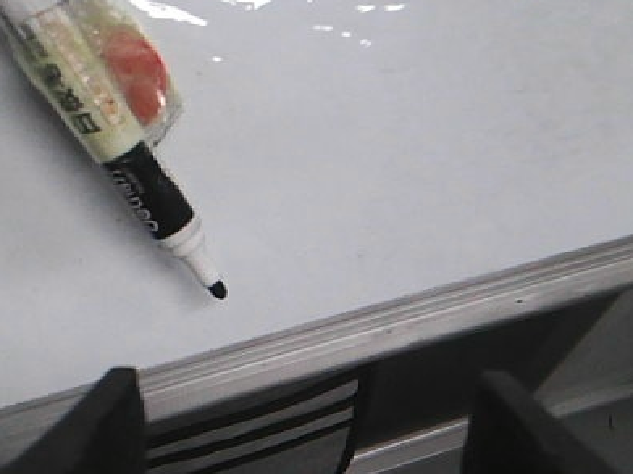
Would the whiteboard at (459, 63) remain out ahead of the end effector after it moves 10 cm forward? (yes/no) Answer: Yes.
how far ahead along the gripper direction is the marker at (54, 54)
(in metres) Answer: Still 0.095 m.
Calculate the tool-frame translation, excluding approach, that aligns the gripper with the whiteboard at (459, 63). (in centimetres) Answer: The gripper should go 5.0 cm to the right and 2.4 cm up.
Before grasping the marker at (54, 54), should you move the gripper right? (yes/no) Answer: No.
